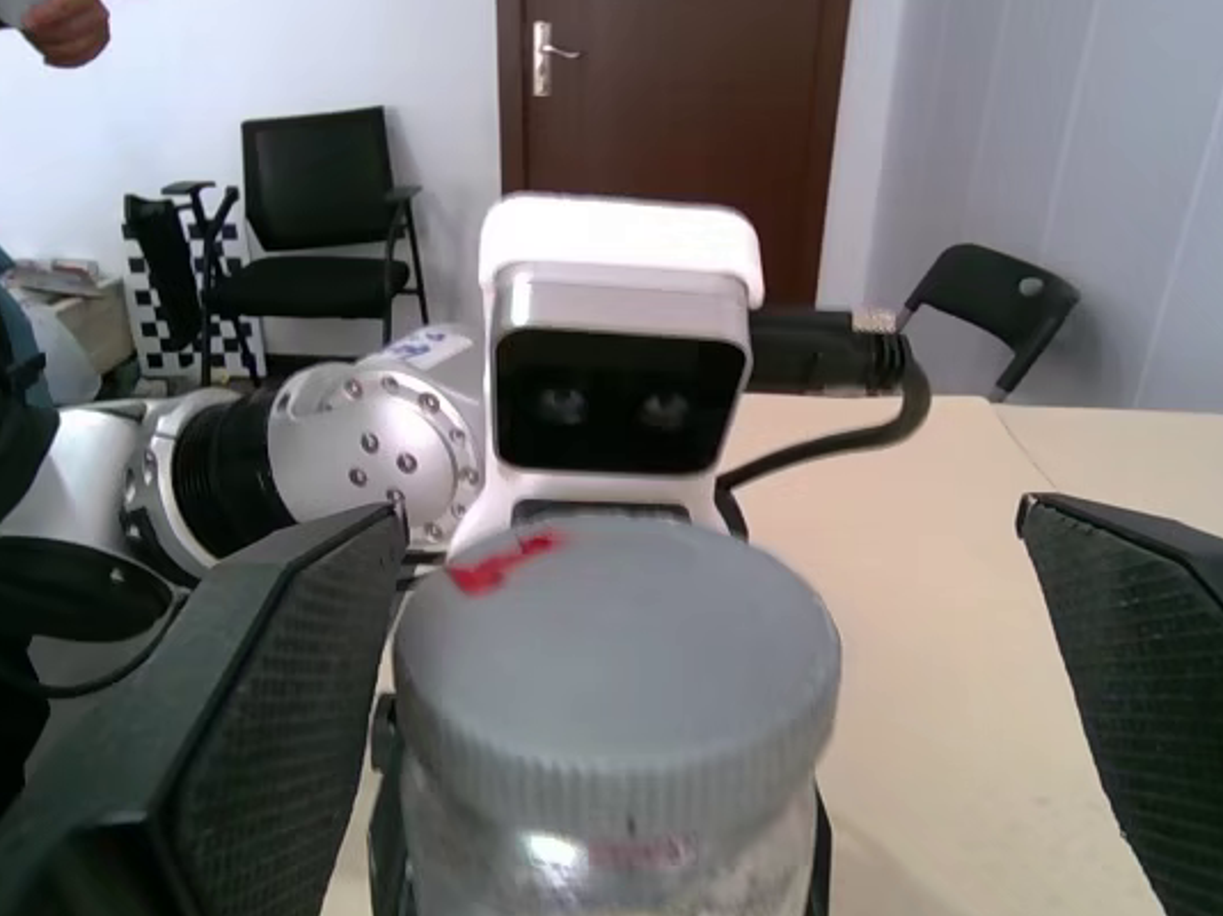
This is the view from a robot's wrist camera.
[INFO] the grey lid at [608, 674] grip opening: 4.3 cm
